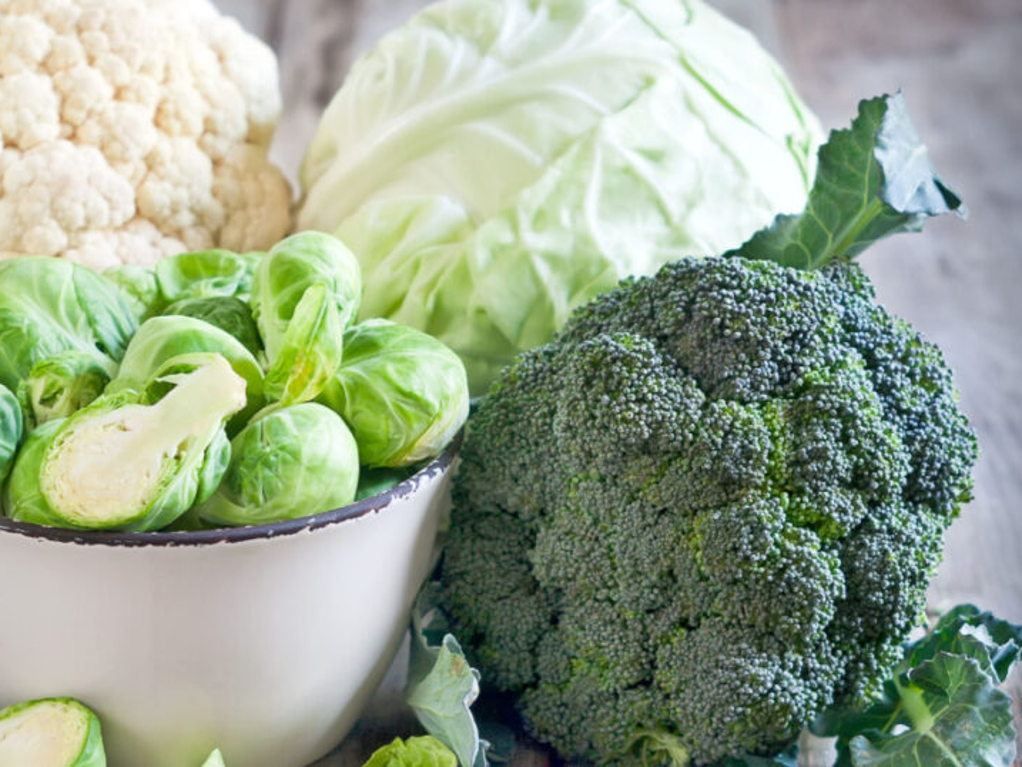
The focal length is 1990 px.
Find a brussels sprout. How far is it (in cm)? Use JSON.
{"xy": [144, 449], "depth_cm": 44.1}
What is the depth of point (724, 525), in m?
0.480
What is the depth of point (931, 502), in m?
0.506
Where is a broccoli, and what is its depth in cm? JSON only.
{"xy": [713, 488], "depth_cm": 48.4}
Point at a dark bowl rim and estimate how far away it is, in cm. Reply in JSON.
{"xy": [194, 535], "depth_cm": 45.4}
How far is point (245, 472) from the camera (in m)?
0.462
